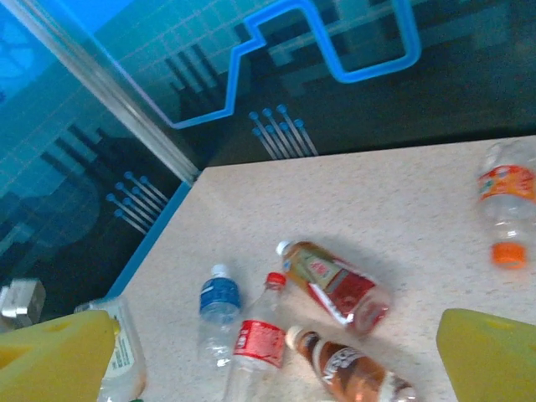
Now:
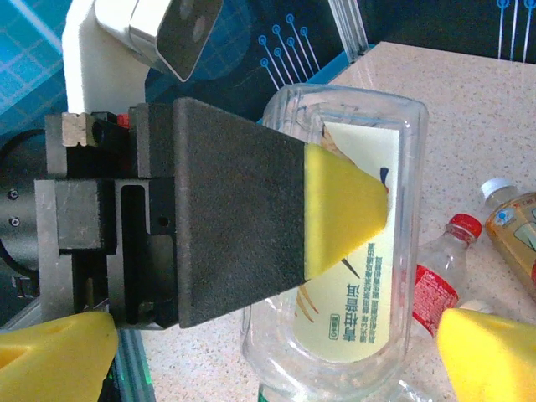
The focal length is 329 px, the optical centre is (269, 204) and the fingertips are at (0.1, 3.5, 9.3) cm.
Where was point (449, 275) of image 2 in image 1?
[272, 318]
